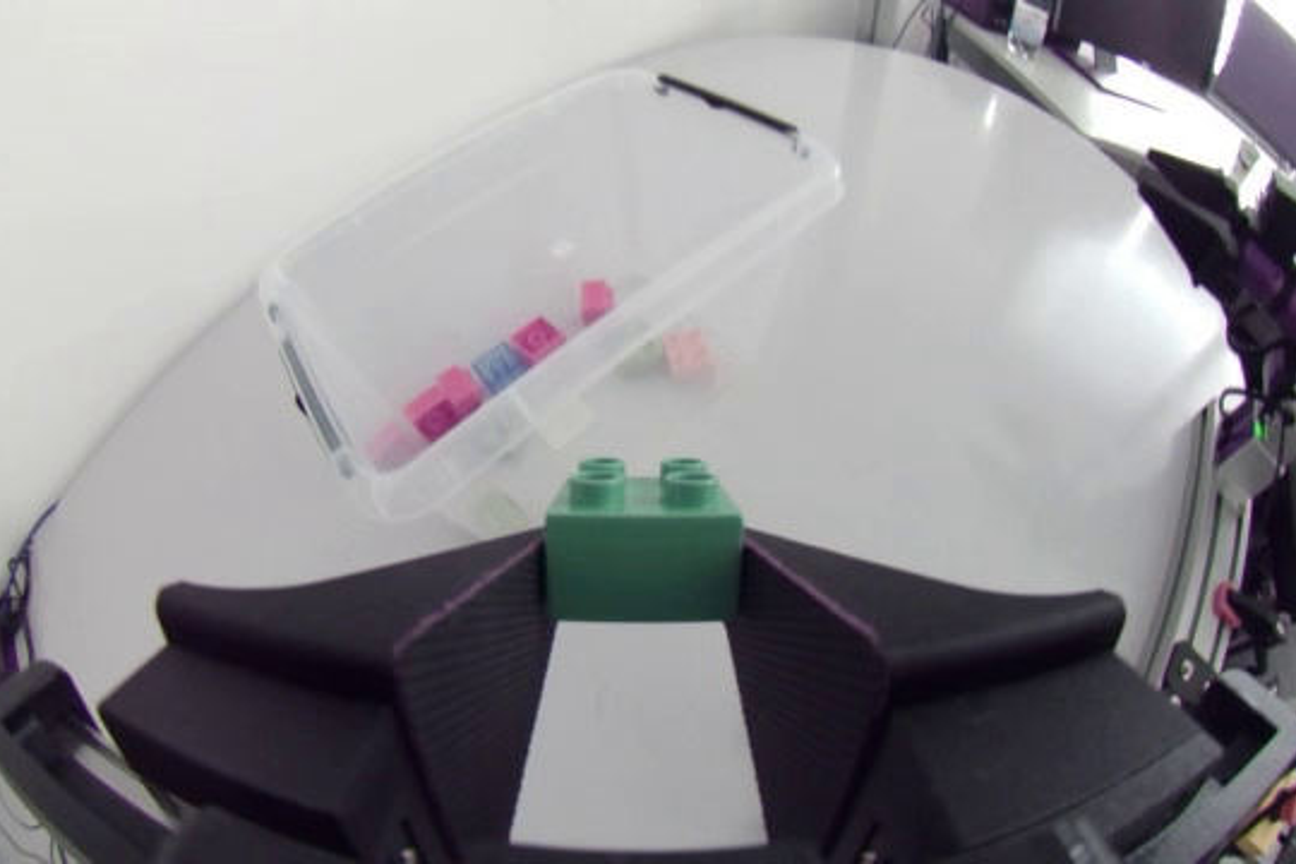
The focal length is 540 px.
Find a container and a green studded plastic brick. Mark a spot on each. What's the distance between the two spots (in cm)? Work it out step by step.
Container: at (639, 183), depth ≈ 38.1 cm
Green studded plastic brick: at (644, 531), depth ≈ 8.9 cm
Difference across the image ≈ 17.7 cm
Depth difference = 38.1 - 8.9 = 29.2 cm
Distance = √(difference across the image² + depth difference²) = √(17.7² + 29.2²) = 34.1 cm
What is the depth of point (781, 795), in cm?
6.3
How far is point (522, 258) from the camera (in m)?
0.37
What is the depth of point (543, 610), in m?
0.09
